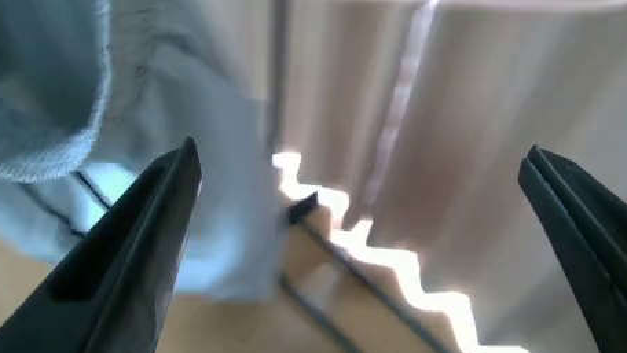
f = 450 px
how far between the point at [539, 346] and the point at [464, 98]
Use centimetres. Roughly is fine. 63 cm
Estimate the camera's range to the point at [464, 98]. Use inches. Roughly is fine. 31 in
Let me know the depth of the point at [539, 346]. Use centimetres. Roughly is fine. 100 cm
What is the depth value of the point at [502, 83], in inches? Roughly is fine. 27 in
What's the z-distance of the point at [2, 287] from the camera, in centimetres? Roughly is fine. 119 cm
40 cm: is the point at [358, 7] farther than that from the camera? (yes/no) yes
